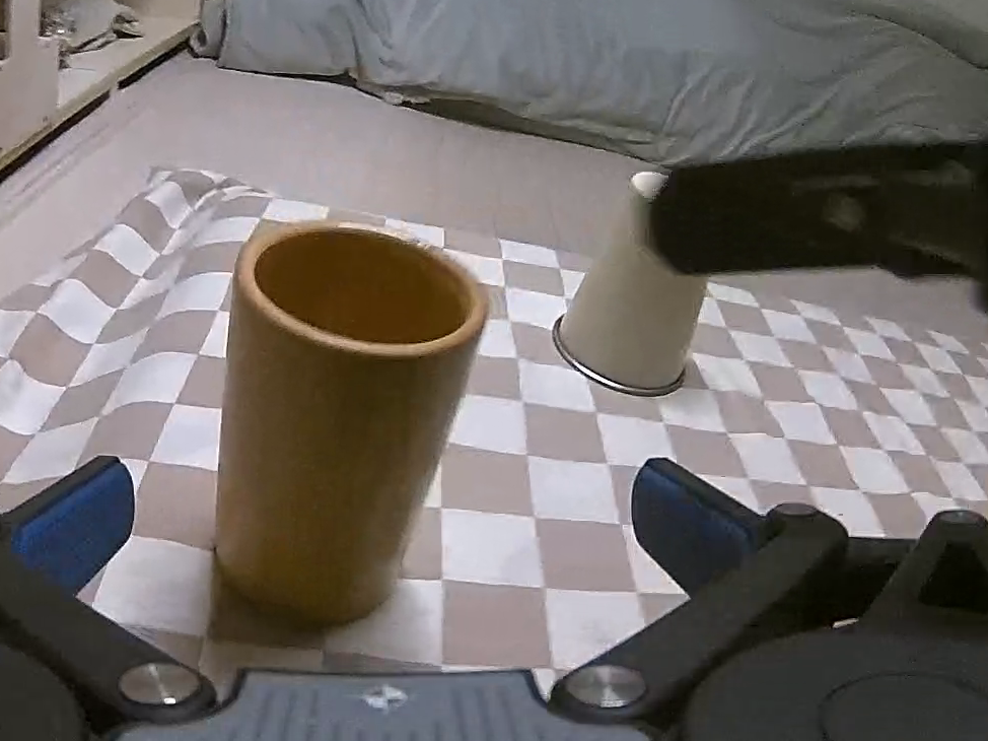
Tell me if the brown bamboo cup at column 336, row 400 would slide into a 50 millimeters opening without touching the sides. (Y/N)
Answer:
N
